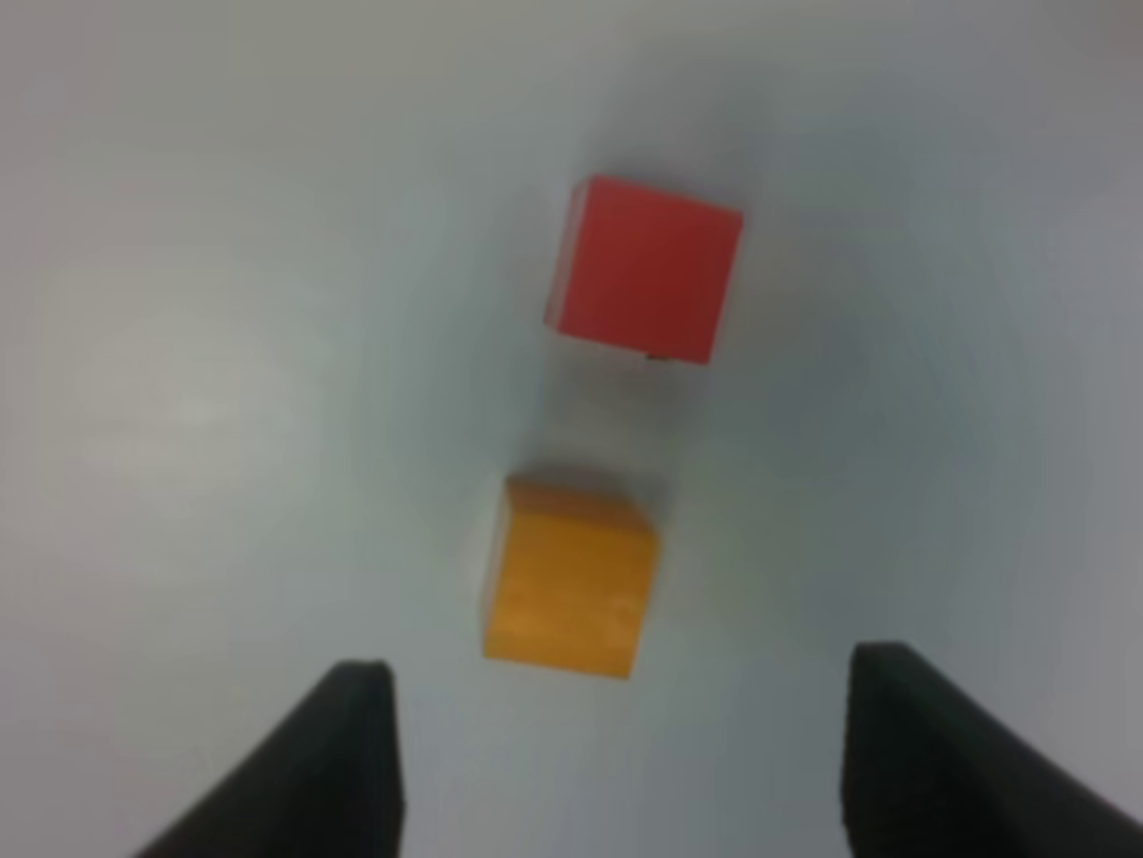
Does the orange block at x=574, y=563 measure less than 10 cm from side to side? Yes
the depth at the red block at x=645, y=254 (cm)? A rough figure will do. 28 cm
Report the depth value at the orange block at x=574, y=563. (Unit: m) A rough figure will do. 0.29 m
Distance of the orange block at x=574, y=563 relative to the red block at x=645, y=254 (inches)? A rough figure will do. 3 in
